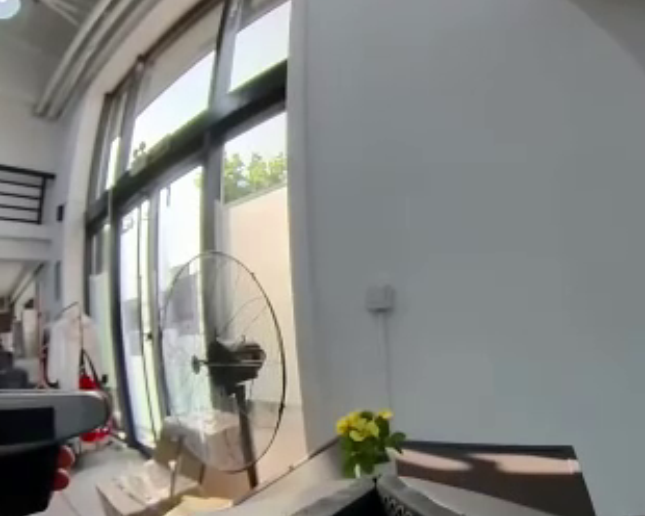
Give the depth of the flowers near (363, 440) relative to the camera.
Answer:
The camera is 44.6cm from the flowers near (363, 440).
Length of the straight line joining the flowers near (363, 440) and the surface at (575, 211)?
Answer:
Roughly 86.2cm in a straight line.
At what distance from the camera does the surface at (602, 475) appear?
Answer:
The depth is 55.4cm.
i need the depth for the surface at (379, 327)
Answer:
That's 104.5cm.
Tell me which of the surface at (573, 494) and the surface at (431, 348) is more distant from the lens.
Answer:
The surface at (431, 348) is farther.
